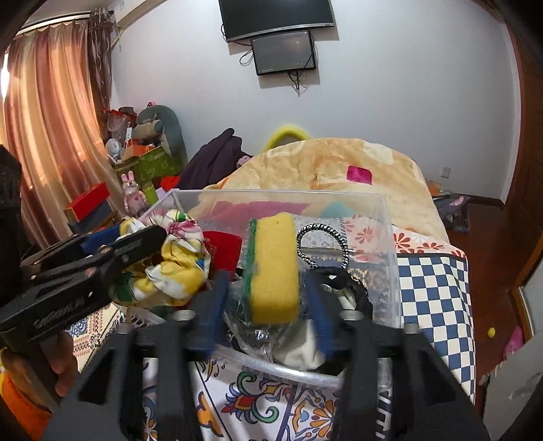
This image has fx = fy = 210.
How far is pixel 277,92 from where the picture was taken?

48.8 inches

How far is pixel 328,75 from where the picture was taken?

42.4 inches

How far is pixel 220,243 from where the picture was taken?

6.5 inches

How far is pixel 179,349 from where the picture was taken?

2.2 inches

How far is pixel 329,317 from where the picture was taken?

3.0 inches

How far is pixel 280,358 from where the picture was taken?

4.9 inches

